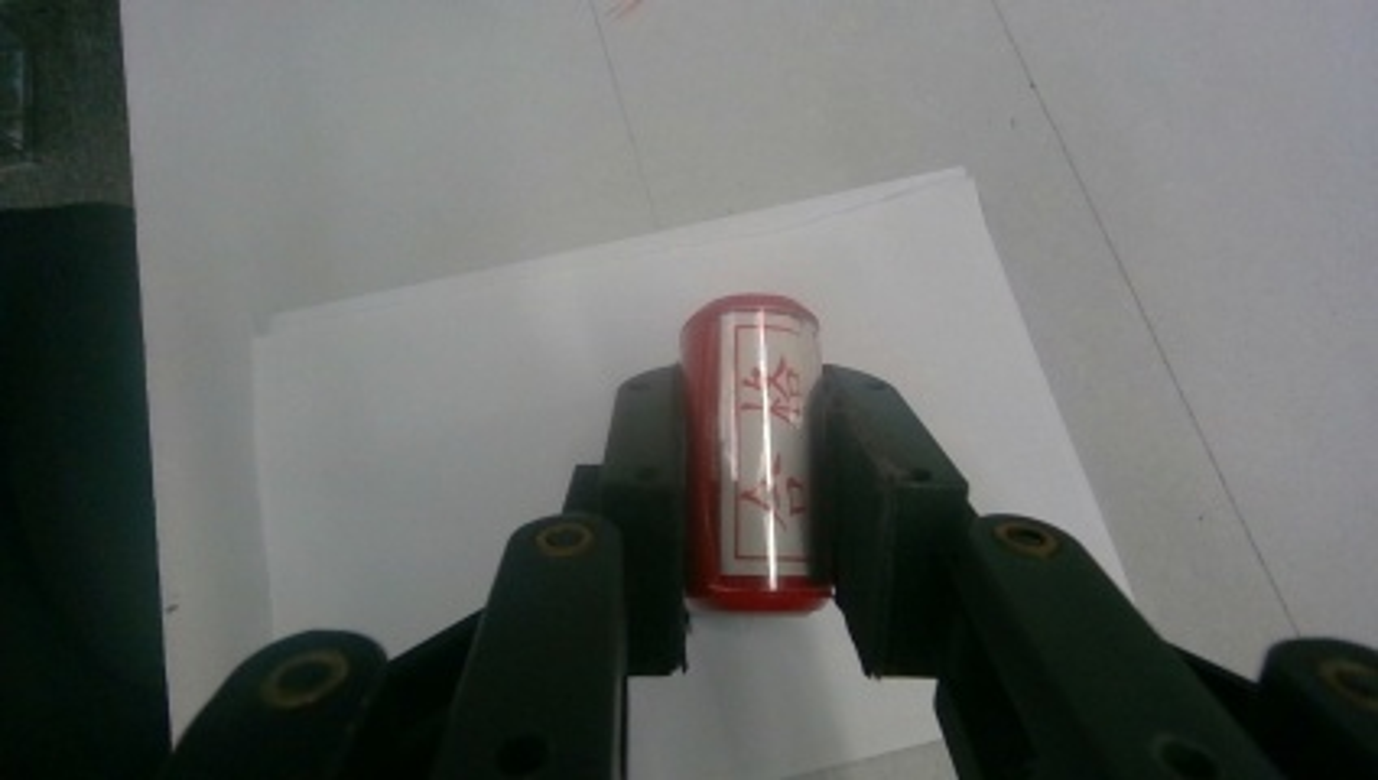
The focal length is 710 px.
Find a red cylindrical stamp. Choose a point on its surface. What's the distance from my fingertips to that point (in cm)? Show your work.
Where the fingertips would meet: at (743, 430), depth ≈ 11.2 cm
Red cylindrical stamp: at (749, 339), depth ≈ 9.5 cm
Ahead = object depth - fingertip depth = 9.5 - 11.2 = -1.7 cm
Right of the fingertips ≈ -0.1 cm
Down from the fingertips ≈ -1.3 cm
Total distance = sqrt(ahead^2 + right^2 + down^2) = sqrt((-1.7)^2 + (-0.1)^2 + (-1.3)^2) = 2.1 cm
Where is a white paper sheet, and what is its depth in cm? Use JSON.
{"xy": [437, 385], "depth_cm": 13.9}
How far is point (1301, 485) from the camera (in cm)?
13.5
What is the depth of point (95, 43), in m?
0.829
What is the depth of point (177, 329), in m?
0.142
